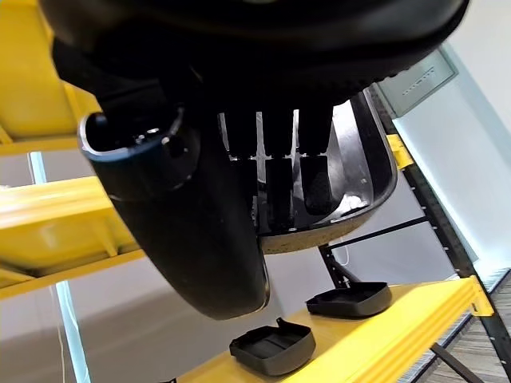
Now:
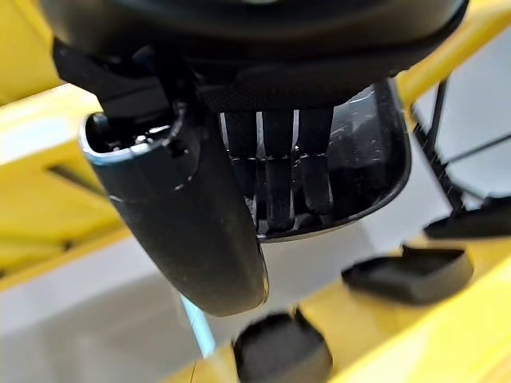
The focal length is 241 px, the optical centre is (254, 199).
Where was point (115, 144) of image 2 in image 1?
on the gripper
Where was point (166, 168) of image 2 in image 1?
on the gripper
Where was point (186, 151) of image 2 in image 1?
on the gripper
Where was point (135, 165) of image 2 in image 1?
on the gripper
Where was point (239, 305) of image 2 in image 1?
on the gripper
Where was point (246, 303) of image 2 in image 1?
on the gripper
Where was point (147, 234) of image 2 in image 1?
on the gripper
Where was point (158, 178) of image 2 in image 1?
on the gripper
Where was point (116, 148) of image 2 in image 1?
on the gripper
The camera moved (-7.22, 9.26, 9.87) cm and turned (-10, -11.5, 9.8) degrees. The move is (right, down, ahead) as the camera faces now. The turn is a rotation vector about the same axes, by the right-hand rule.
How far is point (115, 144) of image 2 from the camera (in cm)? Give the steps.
Same point in image 1: it moves with the camera, so can't triangulate
Depth by eye ≈ 5.5 cm
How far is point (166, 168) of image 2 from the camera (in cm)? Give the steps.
Same point in image 1: it moves with the camera, so can't triangulate
Depth by eye ≈ 5.3 cm
